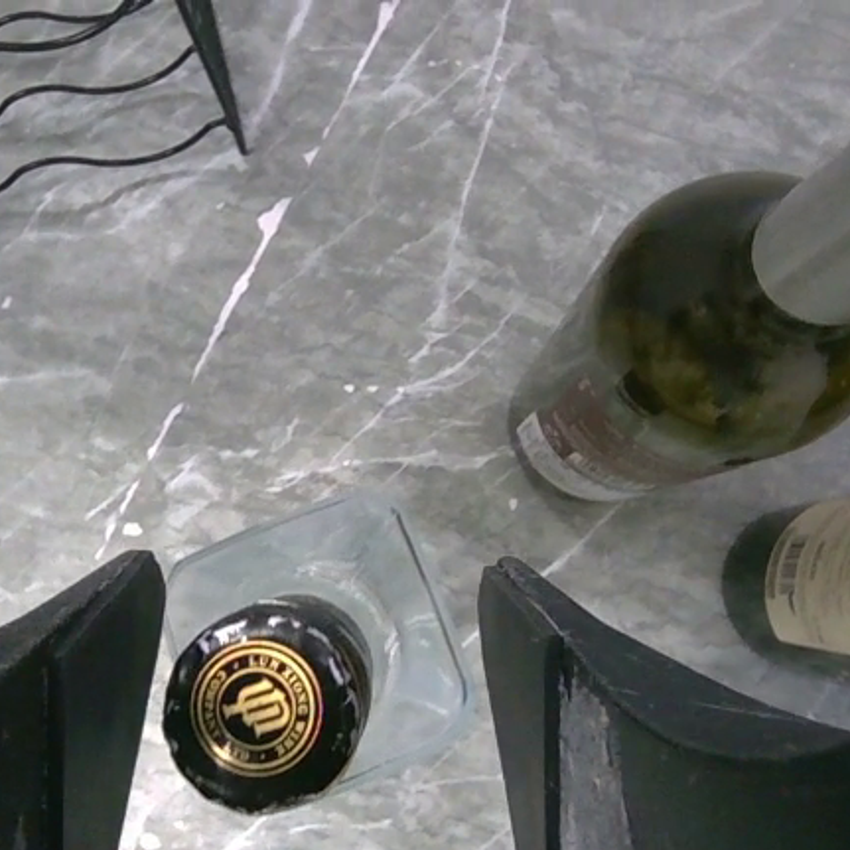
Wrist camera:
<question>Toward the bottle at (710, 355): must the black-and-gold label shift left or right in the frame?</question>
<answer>right</answer>
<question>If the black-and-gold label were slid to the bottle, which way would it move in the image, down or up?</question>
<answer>up</answer>
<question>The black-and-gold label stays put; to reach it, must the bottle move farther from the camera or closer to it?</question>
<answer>closer</answer>
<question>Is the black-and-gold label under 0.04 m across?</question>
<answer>yes</answer>
